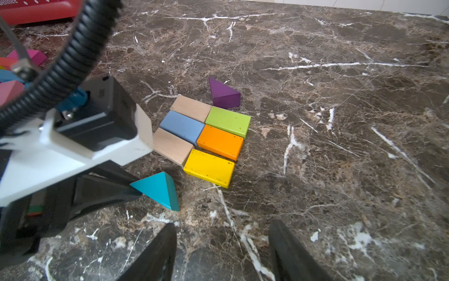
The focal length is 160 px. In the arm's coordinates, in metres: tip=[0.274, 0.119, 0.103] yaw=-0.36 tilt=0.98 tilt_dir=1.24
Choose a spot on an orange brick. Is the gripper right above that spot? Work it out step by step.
Orange brick: at (217, 141)
Where the gripper would land: (228, 231)
Error right in the picture ~ -0.013 m
Error up in the picture ~ 0.100 m
Picture right, in the arm's axes = (cos(yaw), sin(yaw)) = (cos(-0.36), sin(-0.36)) = (0.936, -0.352)
Picture up, in the arm's axes = (-sin(yaw), cos(yaw)) = (0.352, 0.936)
Move = error right * picture right + error up * picture up = -0.013 * (0.936, -0.352) + 0.100 * (0.352, 0.936) = (0.023, 0.098) m
Goal = tip + move = (0.274, 0.119) + (0.023, 0.098) = (0.297, 0.217) m
Length of the move = sqrt(0.023**2 + 0.098**2) = 0.101 m
Lined up (within 0.02 m)? 0.101 >= 0.02, so no
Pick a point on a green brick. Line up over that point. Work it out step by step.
Green brick: at (233, 122)
Where the gripper would land: (228, 231)
Error right in the picture ~ 0.008 m
Error up in the picture ~ 0.126 m
Picture right, in the arm's axes = (cos(yaw), sin(yaw)) = (cos(-0.36), sin(-0.36)) = (0.936, -0.352)
Picture up, in the arm's axes = (-sin(yaw), cos(yaw)) = (0.352, 0.936)
Move = error right * picture right + error up * picture up = 0.008 * (0.936, -0.352) + 0.126 * (0.352, 0.936) = (0.052, 0.115) m
Goal = tip + move = (0.274, 0.119) + (0.052, 0.115) = (0.326, 0.234) m
Length of the move = sqrt(0.052**2 + 0.115**2) = 0.126 m
Lined up already (within 0.02 m)? 0.126 >= 0.02, so no
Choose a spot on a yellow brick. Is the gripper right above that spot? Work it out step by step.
Yellow brick: at (208, 167)
Where the gripper would land: (228, 231)
Error right in the picture ~ -0.024 m
Error up in the picture ~ 0.066 m
Picture right, in the arm's axes = (cos(yaw), sin(yaw)) = (cos(-0.36), sin(-0.36)) = (0.936, -0.352)
Picture up, in the arm's axes = (-sin(yaw), cos(yaw)) = (0.352, 0.936)
Move = error right * picture right + error up * picture up = -0.024 * (0.936, -0.352) + 0.066 * (0.352, 0.936) = (0.001, 0.070) m
Goal = tip + move = (0.274, 0.119) + (0.001, 0.070) = (0.275, 0.189) m
Length of the move = sqrt(0.001**2 + 0.070**2) = 0.070 m
Lined up (within 0.02 m)? 0.070 >= 0.02, so no
